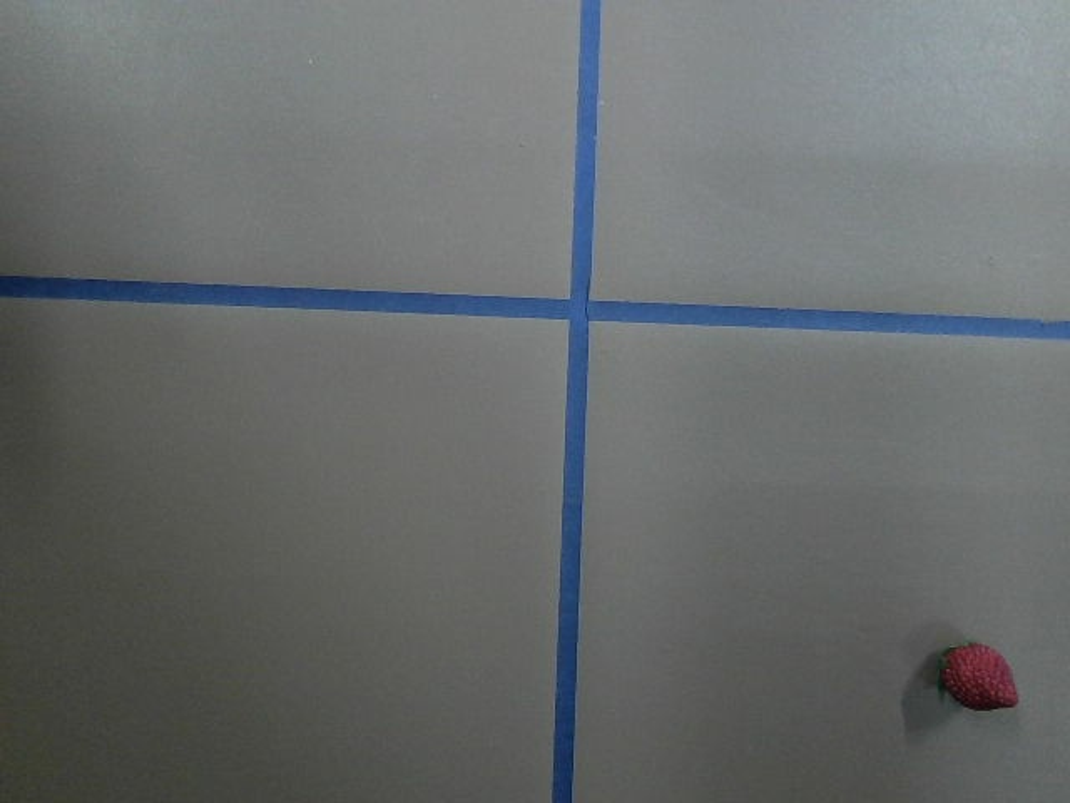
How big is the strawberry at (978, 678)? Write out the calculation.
True size: about 3.0 cm
Edge pixels: (978, 643), (978, 710)
Size in pixels = 710 - 643 = 67 px
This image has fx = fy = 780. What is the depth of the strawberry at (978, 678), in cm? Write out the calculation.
Depth = focal length * true size / size in pixels = 780 * 3.0 / 67 = 34.9 cm
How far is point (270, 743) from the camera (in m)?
0.375
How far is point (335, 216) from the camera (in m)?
0.374
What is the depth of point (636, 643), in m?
0.382
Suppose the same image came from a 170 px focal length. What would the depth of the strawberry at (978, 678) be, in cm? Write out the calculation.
Depth = focal length * true size / size in pixels = 170 * 3.0 / 67 = 7.6 cm
